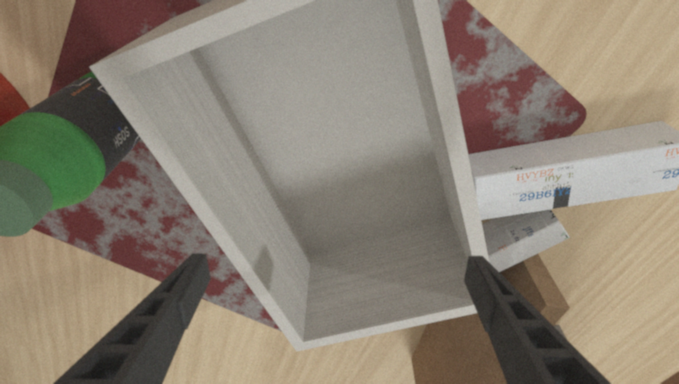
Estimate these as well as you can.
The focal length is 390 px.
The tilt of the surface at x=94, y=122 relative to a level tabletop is 90 deg.
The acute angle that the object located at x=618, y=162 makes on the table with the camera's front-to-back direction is 78 deg.
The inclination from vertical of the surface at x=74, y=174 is 25 deg.
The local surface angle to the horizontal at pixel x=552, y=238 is 0 deg.
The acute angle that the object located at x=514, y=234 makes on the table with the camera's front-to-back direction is 50 deg.
